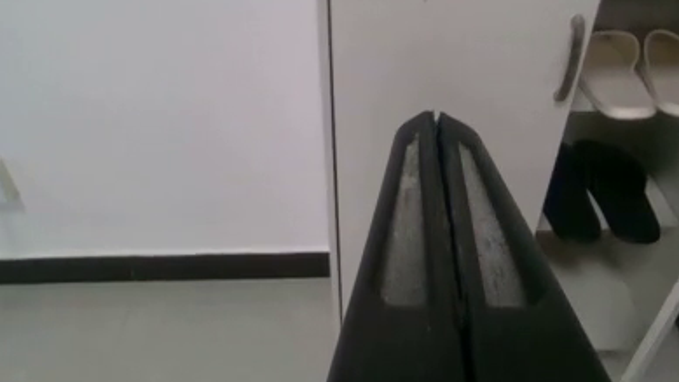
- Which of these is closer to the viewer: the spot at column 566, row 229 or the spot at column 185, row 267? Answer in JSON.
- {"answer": "spot at column 566, row 229"}
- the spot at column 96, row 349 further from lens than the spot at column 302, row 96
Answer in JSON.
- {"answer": true}
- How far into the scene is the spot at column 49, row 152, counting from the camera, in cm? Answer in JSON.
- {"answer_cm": 88.3}
